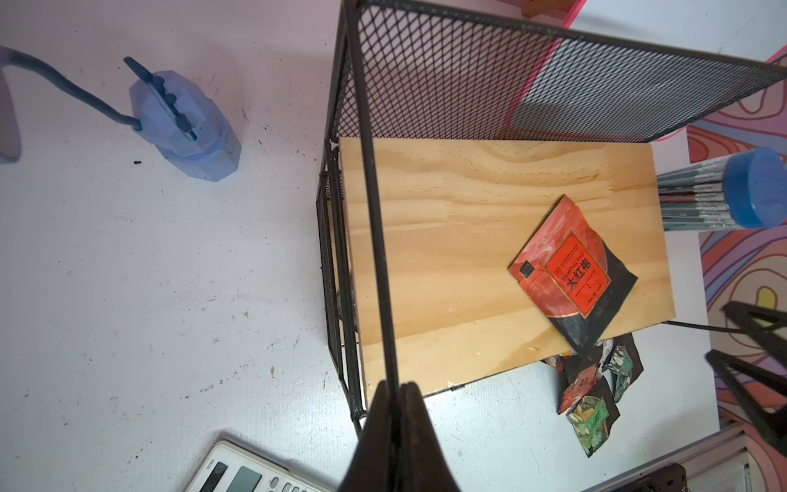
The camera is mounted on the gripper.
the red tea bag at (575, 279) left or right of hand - right
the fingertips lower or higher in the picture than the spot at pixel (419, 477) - higher
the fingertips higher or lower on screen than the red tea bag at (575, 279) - lower
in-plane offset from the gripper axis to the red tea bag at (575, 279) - right by 0.137 m, down by 0.030 m
